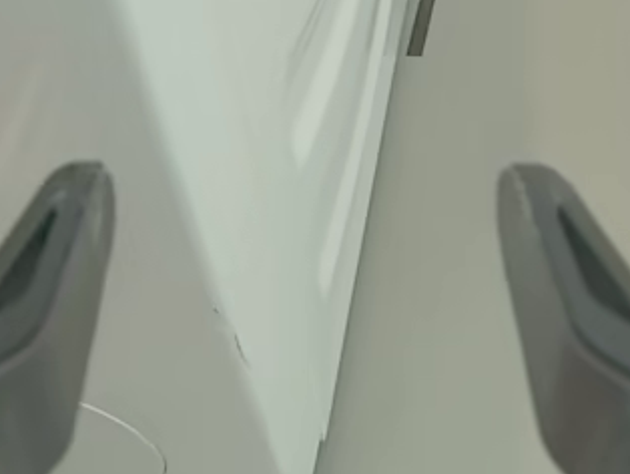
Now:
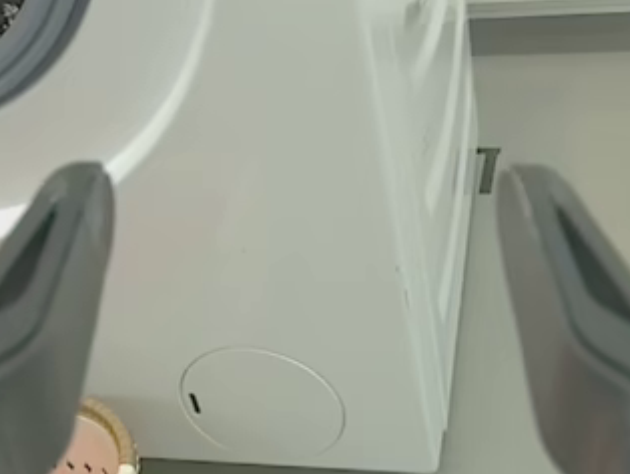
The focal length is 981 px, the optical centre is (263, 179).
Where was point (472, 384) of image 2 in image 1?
[367, 355]
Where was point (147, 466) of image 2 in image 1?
out of view
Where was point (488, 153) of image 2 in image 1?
out of view
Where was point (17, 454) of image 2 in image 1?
on the gripper
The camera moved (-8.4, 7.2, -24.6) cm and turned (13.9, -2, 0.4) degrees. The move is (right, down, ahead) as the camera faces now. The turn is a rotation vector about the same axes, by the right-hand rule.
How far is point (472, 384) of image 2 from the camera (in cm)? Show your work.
Match in image 1: (367, 355)
Lens distortion: small
Without the rotation = (367, 355) rotated by (-13.9, 2, -0.4) degrees = (414, 618)
Disparity in y = 618 − 384 = 234 px
Pixels from centre = 618 − 179 = 439 px
Depth = (focal length × move down − pixels from centre × move ahead) ÷ disparity = (981 × 7.2 − 439 × (-24.6)) ÷ 234 = (7063.2 − (-10799.4)) ÷ 234 = 17862.6 ÷ 234 = 76.3 cm
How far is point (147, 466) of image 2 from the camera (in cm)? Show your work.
Match in image 1: out of view, so can't triangulate
Depth ≈ 74.8 cm
